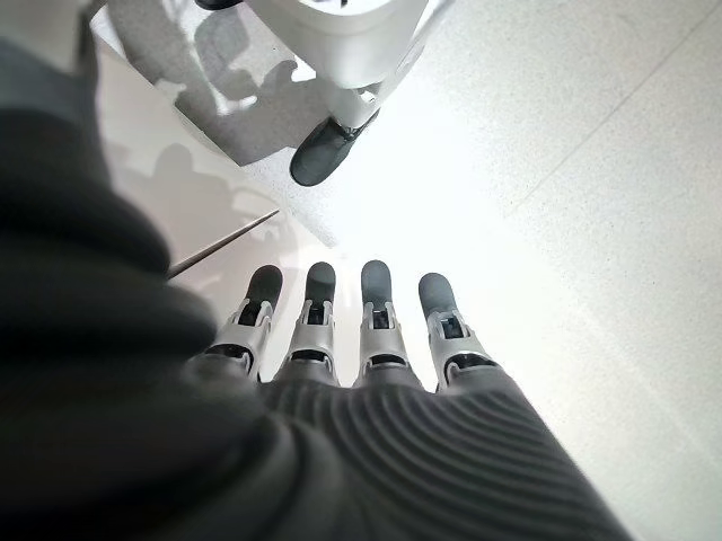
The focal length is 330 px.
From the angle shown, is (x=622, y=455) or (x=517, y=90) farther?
(x=622, y=455)

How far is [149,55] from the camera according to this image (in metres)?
0.466

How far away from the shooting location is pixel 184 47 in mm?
466

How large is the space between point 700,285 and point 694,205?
0.142 metres

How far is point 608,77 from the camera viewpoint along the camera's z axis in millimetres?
495

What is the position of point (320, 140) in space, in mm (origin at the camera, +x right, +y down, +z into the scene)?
(-15, -186, 472)

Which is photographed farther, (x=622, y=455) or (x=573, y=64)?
(x=622, y=455)

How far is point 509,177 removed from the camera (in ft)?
1.717

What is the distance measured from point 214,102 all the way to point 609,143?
0.599 m

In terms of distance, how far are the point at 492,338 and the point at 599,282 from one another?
200 mm

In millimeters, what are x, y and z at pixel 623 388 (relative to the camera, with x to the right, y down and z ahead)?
(523, 208, 599)

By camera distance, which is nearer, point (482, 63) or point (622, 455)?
point (482, 63)

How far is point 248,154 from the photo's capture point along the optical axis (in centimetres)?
49.8

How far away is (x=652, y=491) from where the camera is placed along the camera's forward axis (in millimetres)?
630

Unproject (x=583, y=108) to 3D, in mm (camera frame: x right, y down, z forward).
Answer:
(379, -247, 504)

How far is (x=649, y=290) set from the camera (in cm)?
56.9

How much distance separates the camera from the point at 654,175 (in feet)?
1.741

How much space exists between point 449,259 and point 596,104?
0.314 metres

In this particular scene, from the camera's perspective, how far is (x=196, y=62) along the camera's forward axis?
471 mm

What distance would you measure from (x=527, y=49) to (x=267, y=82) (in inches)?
14.80

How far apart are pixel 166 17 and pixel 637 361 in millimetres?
929
